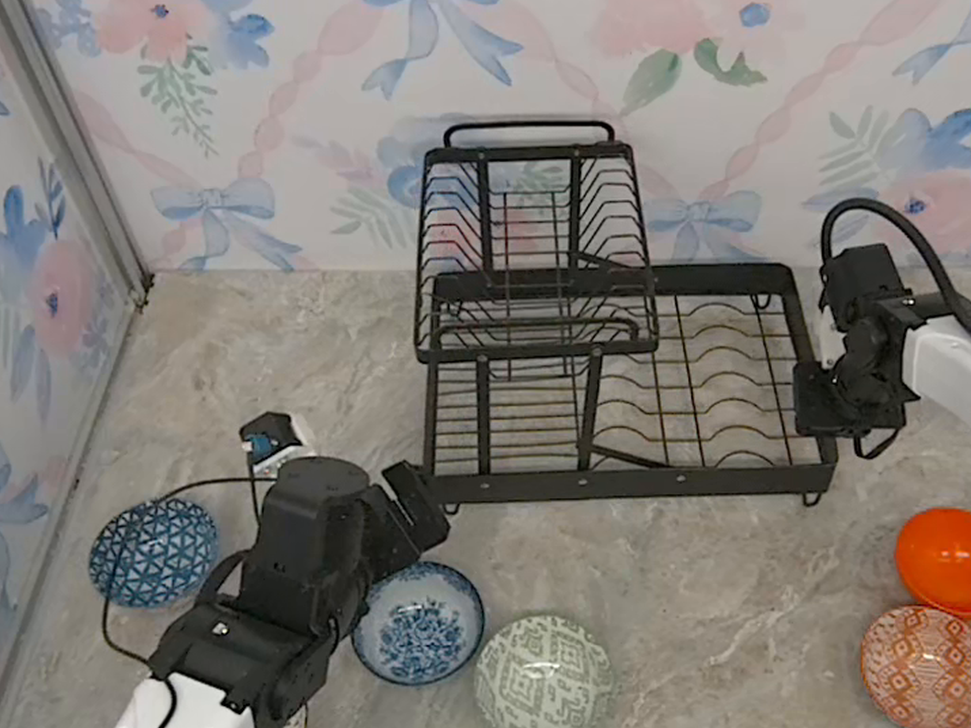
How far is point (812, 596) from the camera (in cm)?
97.0
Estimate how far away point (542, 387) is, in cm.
112.1
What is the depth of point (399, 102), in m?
1.074
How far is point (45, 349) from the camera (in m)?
1.073
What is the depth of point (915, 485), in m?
1.044
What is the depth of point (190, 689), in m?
0.546
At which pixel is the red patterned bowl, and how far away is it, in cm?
(933, 672), 90.0 cm
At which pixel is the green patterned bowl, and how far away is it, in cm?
(542, 681), 90.2 cm
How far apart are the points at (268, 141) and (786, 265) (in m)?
0.592
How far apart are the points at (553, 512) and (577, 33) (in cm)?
48.3
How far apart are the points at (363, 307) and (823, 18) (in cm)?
59.9
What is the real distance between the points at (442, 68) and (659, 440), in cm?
44.6
